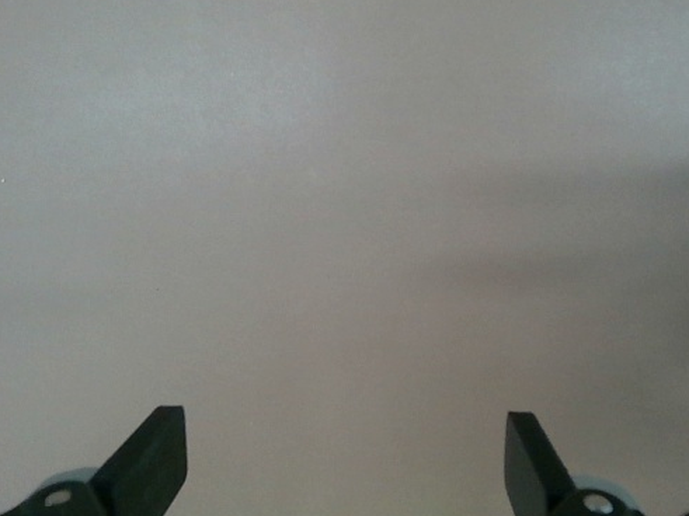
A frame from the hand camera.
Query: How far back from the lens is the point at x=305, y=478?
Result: 680 millimeters.
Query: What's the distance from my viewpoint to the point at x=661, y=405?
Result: 622 millimeters.
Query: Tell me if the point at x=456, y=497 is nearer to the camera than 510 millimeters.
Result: No.
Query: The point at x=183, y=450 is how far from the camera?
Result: 159 millimeters.
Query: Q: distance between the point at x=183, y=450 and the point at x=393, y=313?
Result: 478 millimeters.
